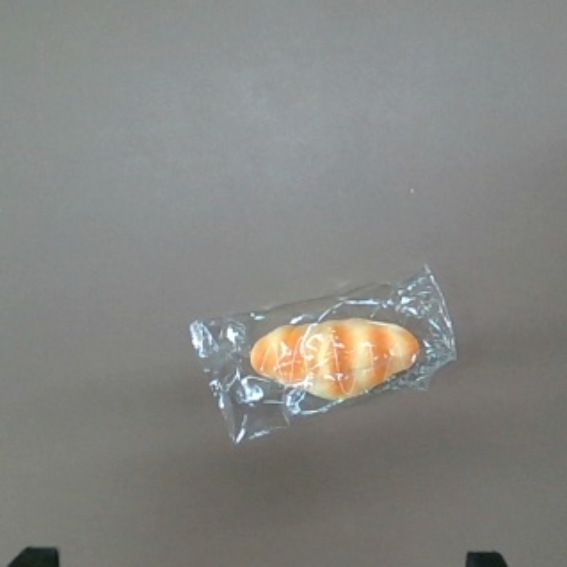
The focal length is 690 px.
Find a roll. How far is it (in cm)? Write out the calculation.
Location: (331, 356)
Opposite edges: (252, 369), (420, 352)
Span in the image = √((420 - 252)² + (369 - 352)²) = 169 px
Physical span ≈ 13.6 cm
Distance from the camera = focal length · physical span / span in the image = 690 · 13.6 / 169 = 55.5 cm
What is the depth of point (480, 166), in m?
0.543
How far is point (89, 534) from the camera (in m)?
0.589
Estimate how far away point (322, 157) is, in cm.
54.3
